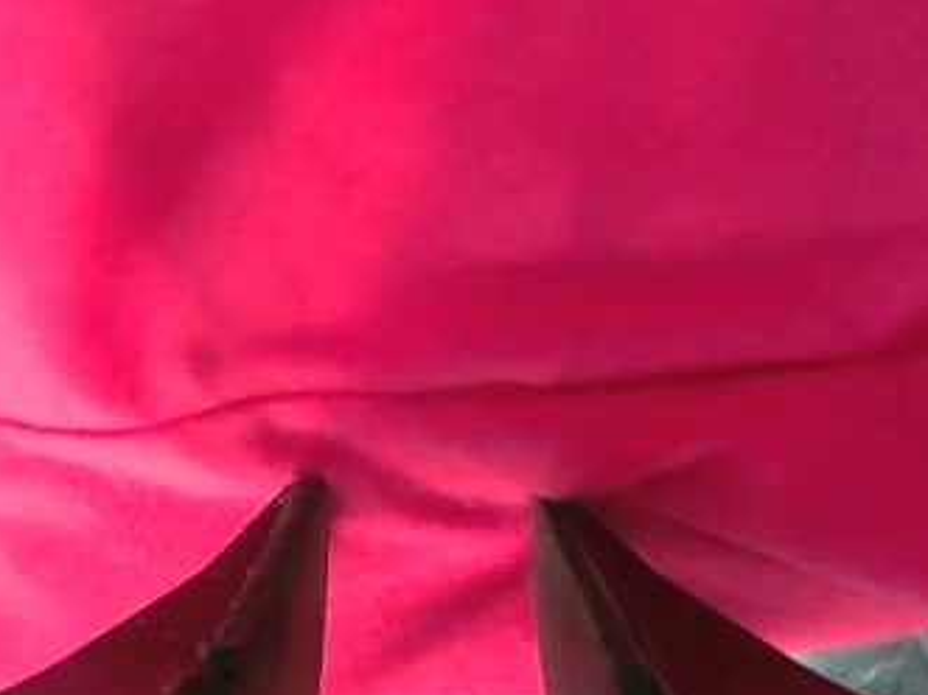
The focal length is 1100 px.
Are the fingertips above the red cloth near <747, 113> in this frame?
no
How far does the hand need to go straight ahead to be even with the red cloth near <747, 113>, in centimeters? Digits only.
0.6
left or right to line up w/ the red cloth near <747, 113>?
right
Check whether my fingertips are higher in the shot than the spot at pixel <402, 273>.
no
